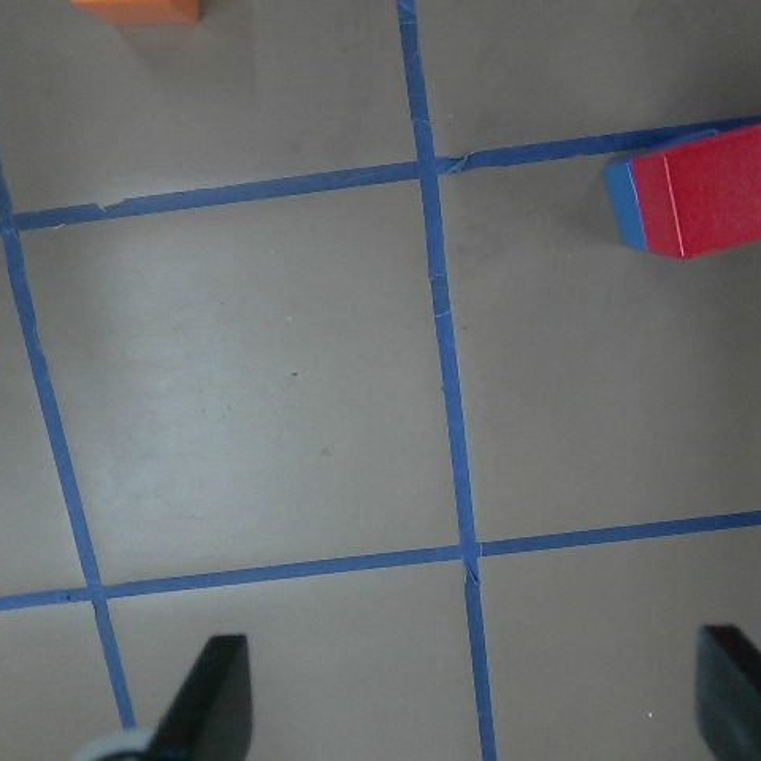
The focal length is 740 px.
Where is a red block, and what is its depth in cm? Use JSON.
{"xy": [707, 194], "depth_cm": 32.7}
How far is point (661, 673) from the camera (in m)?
0.50
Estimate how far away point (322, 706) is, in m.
0.50
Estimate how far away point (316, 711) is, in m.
0.51
